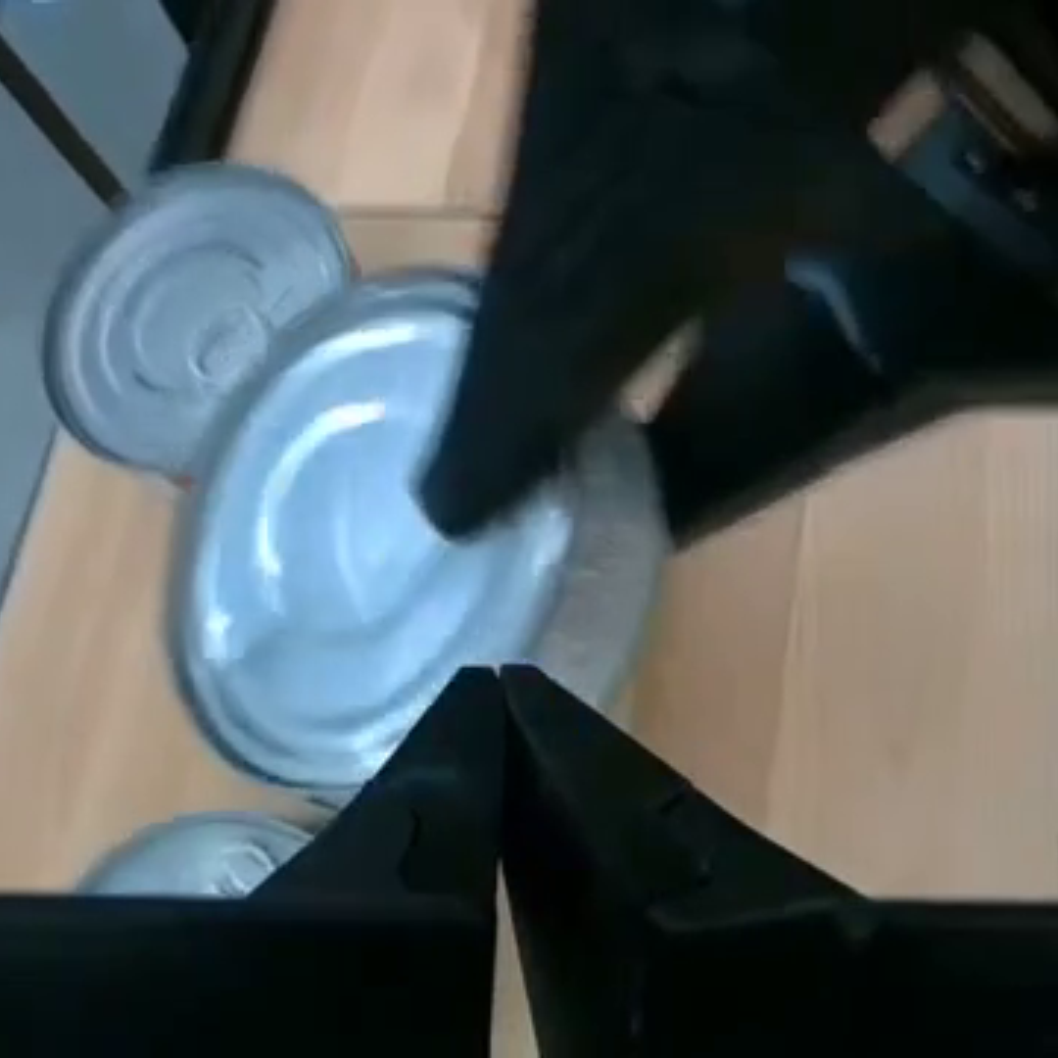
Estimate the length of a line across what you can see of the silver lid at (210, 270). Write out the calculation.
Real size ≈ 8.4 cm
Edges: (72, 434), (287, 180)
Size in the image = √((287 − 72)² + (434 − 180)²) = 333 px
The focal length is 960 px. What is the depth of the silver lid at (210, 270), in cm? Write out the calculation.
Depth = focal length × real size ÷ size in the image = 960 × 8.4 ÷ 333 = 24.2 cm
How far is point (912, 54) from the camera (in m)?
0.081
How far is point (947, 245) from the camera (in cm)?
12.6
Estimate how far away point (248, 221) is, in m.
0.244
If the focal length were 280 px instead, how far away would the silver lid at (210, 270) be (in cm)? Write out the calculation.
Depth = focal length × real size ÷ size in the image = 280 × 8.4 ÷ 333 = 7.1 cm
